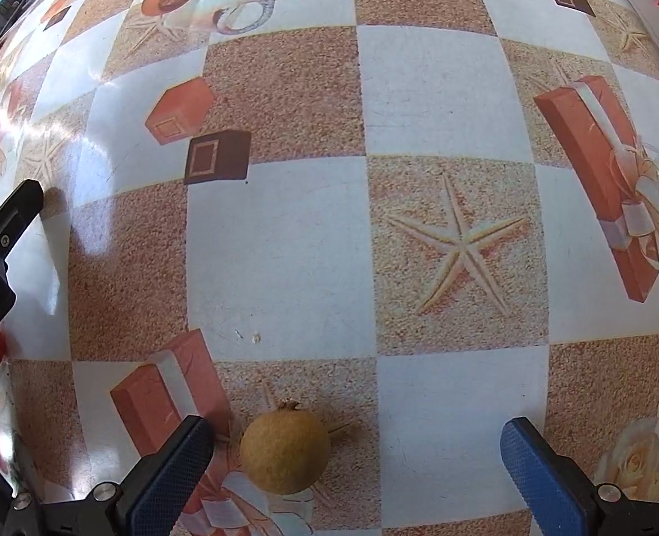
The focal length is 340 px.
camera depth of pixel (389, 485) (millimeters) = 114
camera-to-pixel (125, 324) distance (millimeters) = 130
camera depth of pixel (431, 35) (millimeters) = 134
